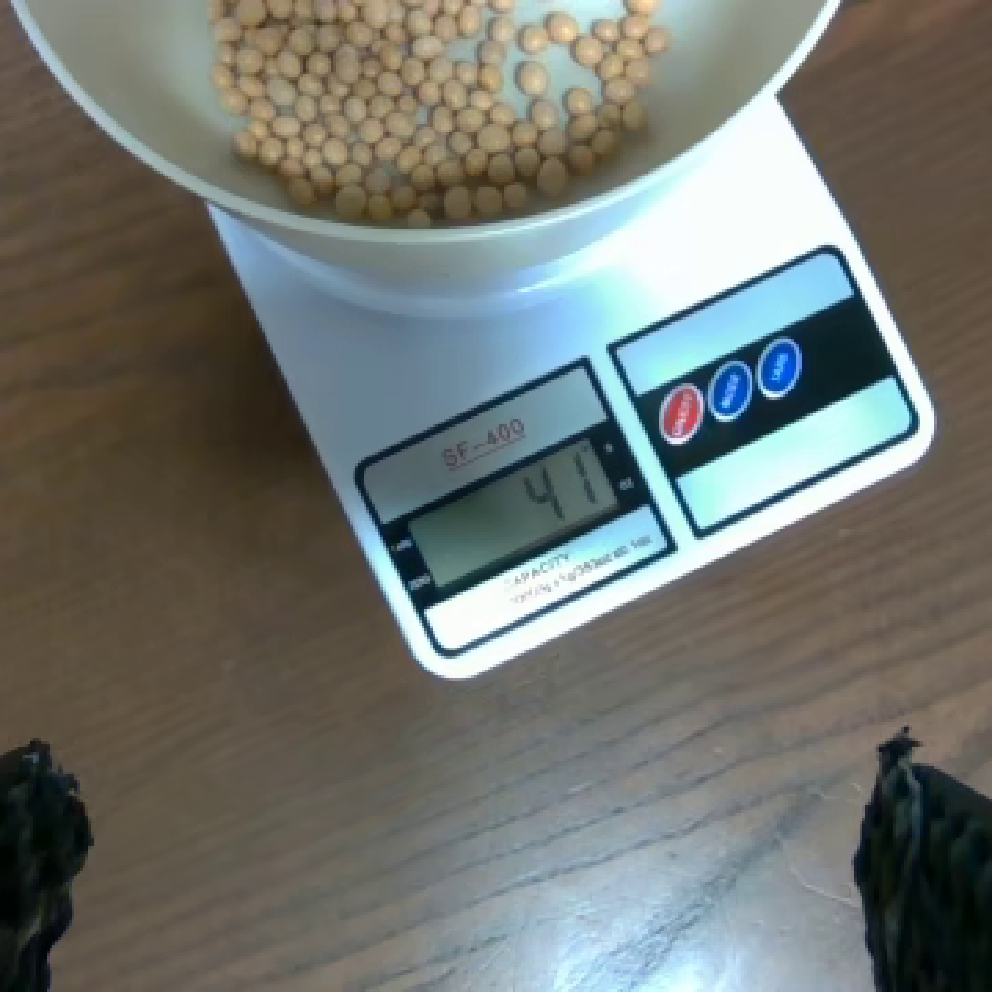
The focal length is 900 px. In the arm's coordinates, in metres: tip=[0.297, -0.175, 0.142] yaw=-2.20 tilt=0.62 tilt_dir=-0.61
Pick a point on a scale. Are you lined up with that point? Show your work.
Scale: at (591, 417)
Where the gripper would land if lowered vertically: (478, 713)
Offset right in the picture: about 0.028 m
Offset up in the picture: about 0.076 m
Picture right, in the arm's axes = (cos(yaw), sin(yaw)) = (cos(-2.20), sin(-2.20)) = (-0.589, -0.808)
Picture up, in the arm's axes = (-sin(yaw), cos(yaw)) = (0.808, -0.589)
Move = offset right * picture right + offset up * picture up = 0.028 * (-0.589, -0.808) + 0.076 * (0.808, -0.589) = (0.045, -0.067) m
New position = tip + move = (0.297, -0.175) + (0.045, -0.067) = (0.342, -0.242) m
Length of the move = sqrt(0.045^2 + (-0.067)^2) = 0.081 m
Lined up (within 0.02 m)? 0.081 >= 0.02, so no
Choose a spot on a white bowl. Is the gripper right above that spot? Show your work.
White bowl: at (125, 50)
Where the gripper would land if lowered vertically: (478, 713)
Offset right in the picture: about -0.079 m
Offset up in the picture: about 0.146 m
Picture right, in the arm's axes = (cos(yaw), sin(yaw)) = (cos(-2.20), sin(-2.20)) = (-0.589, -0.808)
Picture up, in the arm's axes = (-sin(yaw), cos(yaw)) = (0.808, -0.589)
Move = offset right * picture right + offset up * picture up = -0.079 * (-0.589, -0.808) + 0.146 * (0.808, -0.589) = (0.164, -0.022) m
New position = tip + move = (0.297, -0.175) + (0.164, -0.022) = (0.461, -0.197) m
Length of the move = sqrt(0.164^2 + (-0.022)^2) = 0.165 m
Lined up (within 0.02 m)? 0.165 >= 0.02, so no
